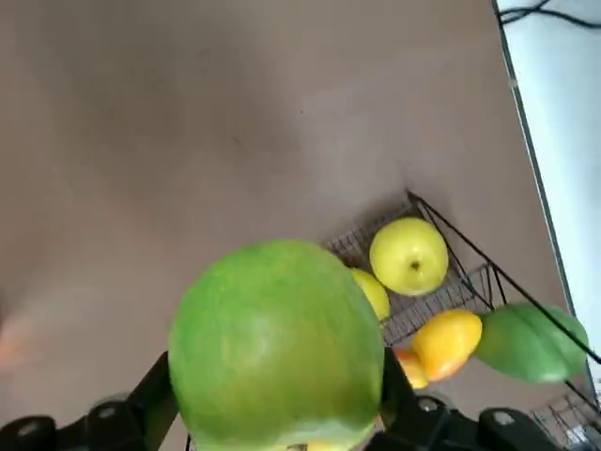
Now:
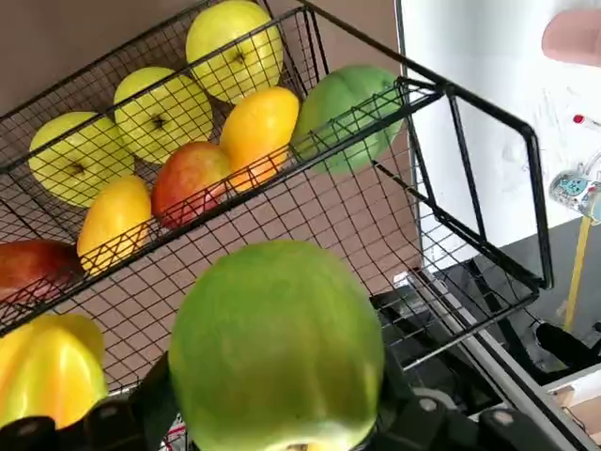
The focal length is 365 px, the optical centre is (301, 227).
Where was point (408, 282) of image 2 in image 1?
[585, 438]
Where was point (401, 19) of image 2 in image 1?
[545, 199]
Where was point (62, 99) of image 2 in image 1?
hidden
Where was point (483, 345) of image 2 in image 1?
out of view
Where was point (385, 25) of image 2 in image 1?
[531, 207]
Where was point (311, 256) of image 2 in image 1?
moved
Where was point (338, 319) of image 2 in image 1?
moved
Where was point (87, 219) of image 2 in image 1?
hidden
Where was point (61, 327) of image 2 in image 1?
out of view
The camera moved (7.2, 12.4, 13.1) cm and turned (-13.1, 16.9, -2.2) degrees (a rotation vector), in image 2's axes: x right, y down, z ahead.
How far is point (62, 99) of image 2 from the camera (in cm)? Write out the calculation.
Match in image 1: hidden, so can't triangulate
Depth by eye ≈ 45.3 cm
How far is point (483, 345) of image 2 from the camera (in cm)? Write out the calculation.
Match in image 1: out of view, so can't triangulate
Depth by eye ≈ 55.3 cm
